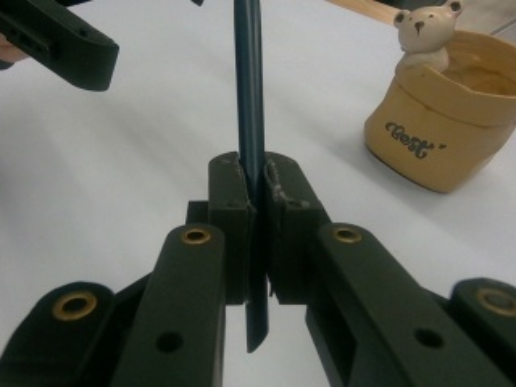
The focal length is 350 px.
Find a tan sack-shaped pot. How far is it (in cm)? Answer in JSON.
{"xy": [442, 121], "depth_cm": 20.2}
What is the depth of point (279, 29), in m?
0.411
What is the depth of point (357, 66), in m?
0.349
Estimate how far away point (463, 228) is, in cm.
21.7
